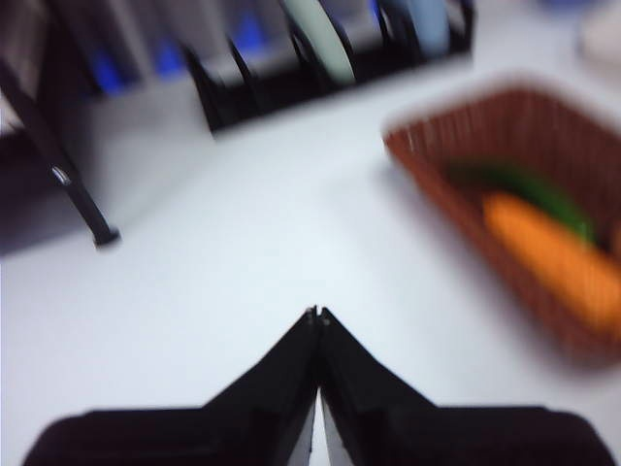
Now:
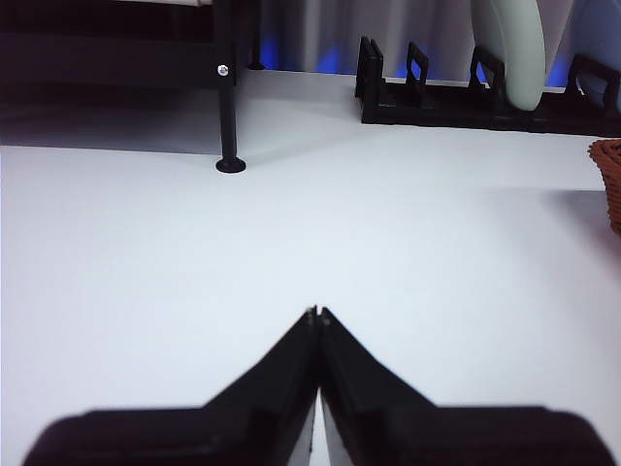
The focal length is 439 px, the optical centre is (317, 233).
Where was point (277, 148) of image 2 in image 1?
[142, 198]
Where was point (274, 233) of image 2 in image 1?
[161, 296]
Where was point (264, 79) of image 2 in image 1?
[111, 112]
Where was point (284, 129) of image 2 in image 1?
[144, 172]
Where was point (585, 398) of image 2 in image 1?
[397, 354]
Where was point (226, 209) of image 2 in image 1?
[115, 286]
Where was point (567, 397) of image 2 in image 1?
[385, 358]
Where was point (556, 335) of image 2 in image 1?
[378, 309]
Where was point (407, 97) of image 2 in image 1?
[246, 96]
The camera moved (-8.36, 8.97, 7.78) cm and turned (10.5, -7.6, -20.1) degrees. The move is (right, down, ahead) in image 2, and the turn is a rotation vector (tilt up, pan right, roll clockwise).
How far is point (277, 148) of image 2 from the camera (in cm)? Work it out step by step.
In image 1: (142, 198)
Lens distortion: small
Without the rotation = (142, 198) rotated by (-10.5, 7.6, 20.1) degrees = (214, 231)
Shift in y = 231 − 148 = 83 px
Pixels from centre = 231 − 233 = -2 px
Depth = (focal length × move down − pixels from centre × move ahead) / shift = (439 × 8.97 − (-2) × 7.78) / 83 = (3937.83 − (-15.56)) / 83 = 3953.39 / 83 = 47.6 cm
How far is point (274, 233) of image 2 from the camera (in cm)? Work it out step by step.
In image 1: (161, 296)
Lens distortion: small
Without the rotation = (161, 296) rotated by (-10.5, 7.6, 20.1) degrees = (193, 327)
Shift in y = 327 − 233 = 94 px
Pixels from centre = 327 − 233 = 94 px
Depth = (focal length × move down − pixels from centre × move ahead) / shift = (439 × 8.97 − 94 × 7.78) / 94 = (3937.83 − 731.32) / 94 = 3206.51 / 94 = 34.1 cm
